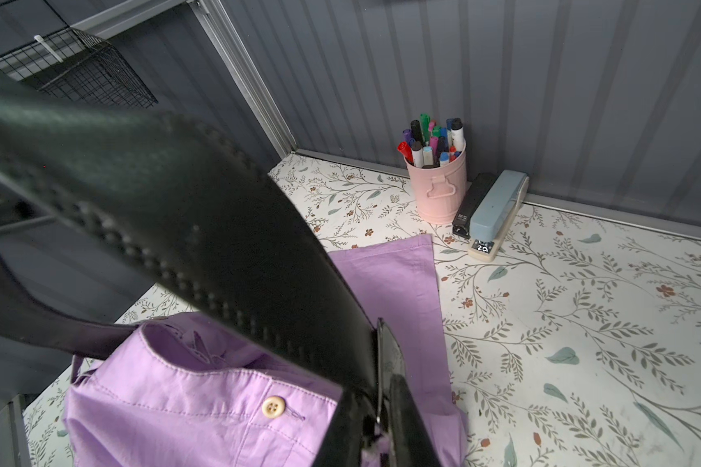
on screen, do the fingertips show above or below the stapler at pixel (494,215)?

below

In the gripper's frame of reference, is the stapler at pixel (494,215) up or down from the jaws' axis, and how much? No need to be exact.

down: 6 cm

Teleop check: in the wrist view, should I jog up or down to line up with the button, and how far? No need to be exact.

down: 11 cm

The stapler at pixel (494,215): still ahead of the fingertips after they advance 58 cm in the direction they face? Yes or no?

no

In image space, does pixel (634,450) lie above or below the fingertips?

below

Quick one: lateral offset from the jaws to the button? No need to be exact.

left: 8 cm

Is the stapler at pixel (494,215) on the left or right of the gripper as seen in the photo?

right

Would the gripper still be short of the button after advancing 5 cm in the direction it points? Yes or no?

yes

